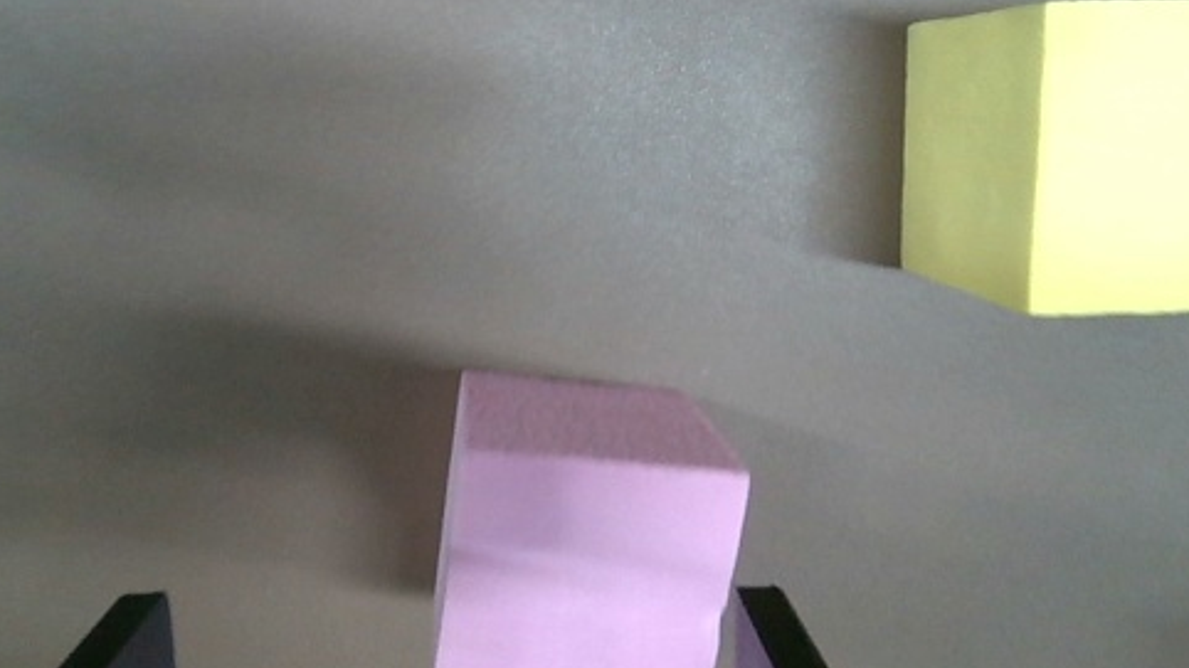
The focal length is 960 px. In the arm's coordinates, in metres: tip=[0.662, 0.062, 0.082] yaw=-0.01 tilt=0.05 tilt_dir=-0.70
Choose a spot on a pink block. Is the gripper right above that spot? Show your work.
Pink block: at (588, 558)
Where the gripper would land: (458, 525)
Error right in the image ≈ 0.027 m
Error up in the image ≈ -0.009 m
Image right, in the arm's axes = (cos(yaw), sin(yaw)) = (cos(-0.01), sin(-0.01)) = (1.000, -0.010)
Image up, in the arm's axes = (-sin(yaw), cos(yaw)) = (0.010, 1.000)
Move = error right * image right + error up * image up = 0.027 * (1.000, -0.010) + (-0.009) * (0.010, 1.000) = (0.027, -0.009) m
New position = tip + move = (0.662, 0.062) + (0.027, -0.009) = (0.689, 0.053) m
Length of the move = sqrt(0.027^2 + (-0.009)^2) = 0.028 m
Lined up (within 0.02 m)? 0.028 >= 0.02, so no
